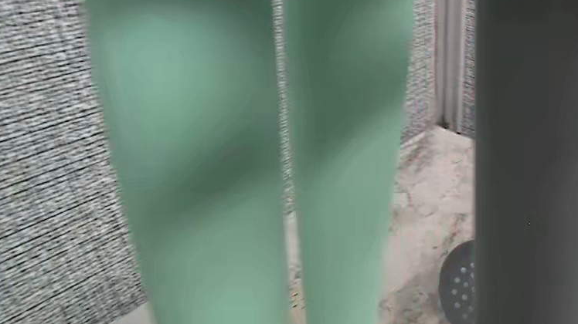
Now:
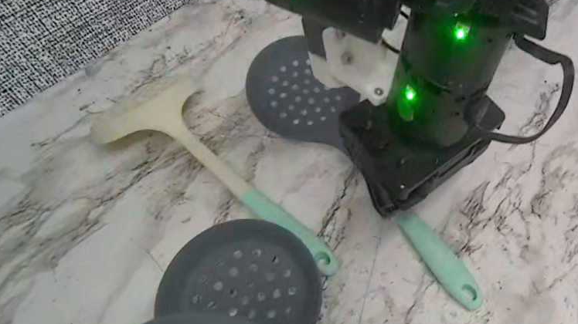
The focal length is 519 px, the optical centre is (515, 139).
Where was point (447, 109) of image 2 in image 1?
moved
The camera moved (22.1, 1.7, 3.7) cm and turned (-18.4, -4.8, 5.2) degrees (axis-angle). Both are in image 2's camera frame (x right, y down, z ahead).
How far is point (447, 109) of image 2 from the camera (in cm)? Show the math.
In image 1: it moved, so can't triangulate
Depth: about 30.4 cm
